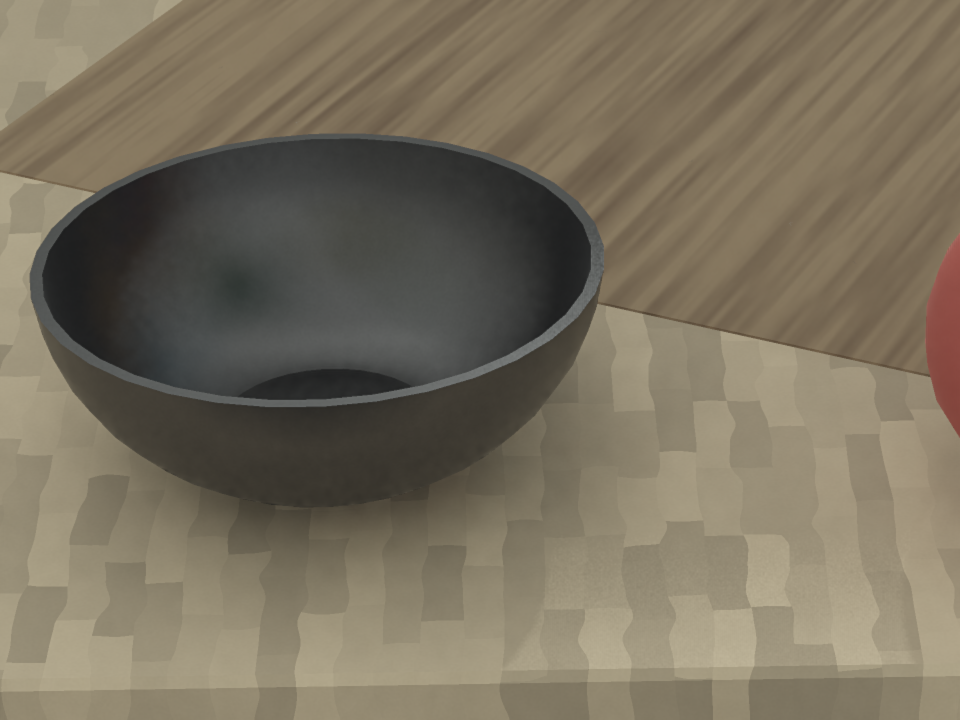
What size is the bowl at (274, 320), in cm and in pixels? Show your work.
Real size ~ 12.7 cm
Edges: (38, 320), (591, 320)
Apparent size = 591 - 38 = 553 px
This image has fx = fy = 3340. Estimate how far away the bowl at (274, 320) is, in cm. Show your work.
Distance = focal length * real size / apparent size = 3340 * 12.7 / 553 = 76.7 cm
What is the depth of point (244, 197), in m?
0.84
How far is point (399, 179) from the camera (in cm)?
84.4
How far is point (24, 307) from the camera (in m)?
0.87
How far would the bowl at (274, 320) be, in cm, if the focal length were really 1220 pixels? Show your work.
Distance = focal length * real size / apparent size = 1220 * 12.7 / 553 = 28.0 cm
